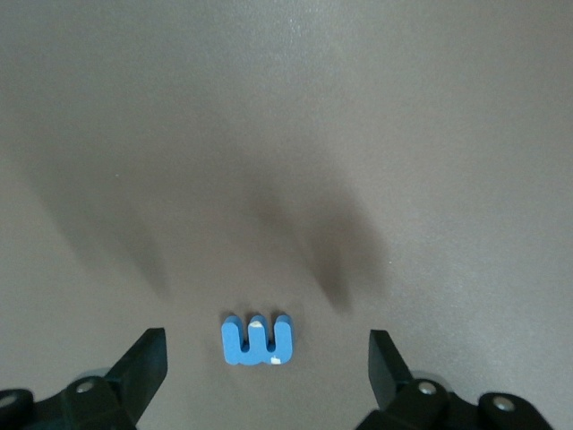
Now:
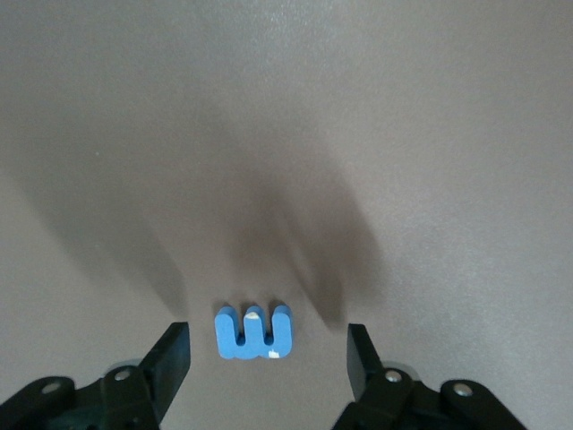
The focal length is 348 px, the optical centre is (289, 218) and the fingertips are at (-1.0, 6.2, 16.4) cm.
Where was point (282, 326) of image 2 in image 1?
[283, 334]
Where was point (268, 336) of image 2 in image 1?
[270, 344]
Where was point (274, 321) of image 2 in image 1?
[276, 329]
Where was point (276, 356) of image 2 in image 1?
[277, 362]
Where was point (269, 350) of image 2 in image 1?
[272, 357]
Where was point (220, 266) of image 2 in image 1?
[227, 277]
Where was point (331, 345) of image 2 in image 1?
[329, 352]
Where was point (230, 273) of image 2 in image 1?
[235, 283]
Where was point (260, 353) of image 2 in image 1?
[263, 359]
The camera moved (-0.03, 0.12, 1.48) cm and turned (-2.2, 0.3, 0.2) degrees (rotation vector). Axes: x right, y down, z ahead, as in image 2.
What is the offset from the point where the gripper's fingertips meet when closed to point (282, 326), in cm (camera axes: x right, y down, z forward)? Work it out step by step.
Match in image 1: (283, 334)
Lens distortion: small
With the camera's turn undone = (283, 334) rotated by (2.2, -0.3, -0.2) degrees = (282, 319)
Parallax in y = 319 − 326 = -7 px, too small to triangulate
Depth ≈ 16.2 cm
Right of the camera = (x − centre x) × depth ÷ focal length = (282 − 289) × 16.2 ÷ 348 = -0.3 cm
Down from the camera = (y − centre y) × depth ÷ focal length = (326 − 218) × 16.2 ÷ 348 = 5.0 cm
From the fingertips = (right, down, depth) − fingertips = (-0.3, 5.0, 16.2) − (-1.0, 6.2, 16.4) = (0.7, -1.2, -0.2) cm
If I closed now, would that point be between the fingertips? maybe
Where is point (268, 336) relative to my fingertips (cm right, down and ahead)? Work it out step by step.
Match in image 1: (270, 344)
Lens distortion: small
With the camera's turn undone = (270, 344) rotated by (2.2, -0.3, -0.2) degrees = (269, 329)
Parallax in y = 329 − 336 = -7 px, too small to triangulate
Depth ≈ 17.0 cm
Right of the camera = (x − centre x) × depth ÷ focal length = (268 − 289) × 17.0 ÷ 348 = -1.0 cm
Down from the camera = (y − centre y) × depth ÷ focal length = (336 − 218) × 17.0 ÷ 348 = 5.8 cm
From the fingertips = (right, down, depth) − fingertips = (-1.0, 5.8, 17.0) − (-1.0, 6.2, 16.4) = (0.0, -0.4, 0.6) cm
If I closed now, would that point be between the fingertips? maybe
